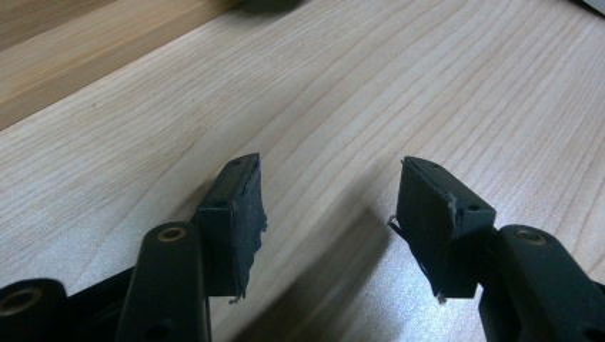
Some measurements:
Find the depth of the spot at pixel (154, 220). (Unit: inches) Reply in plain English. In camera coordinates, the spot at pixel (154, 220) has a depth of 4.0 in.
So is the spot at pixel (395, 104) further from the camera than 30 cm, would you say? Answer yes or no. No.
